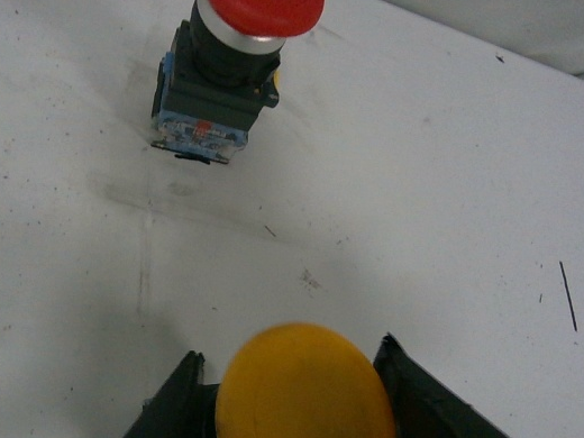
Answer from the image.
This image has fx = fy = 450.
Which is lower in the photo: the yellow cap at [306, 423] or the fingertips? the yellow cap at [306, 423]
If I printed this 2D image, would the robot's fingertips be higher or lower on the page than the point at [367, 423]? higher
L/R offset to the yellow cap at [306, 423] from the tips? right 0.4 centimeters
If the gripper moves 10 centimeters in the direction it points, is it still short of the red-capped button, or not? no
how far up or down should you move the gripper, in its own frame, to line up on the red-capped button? up 6.8 centimeters
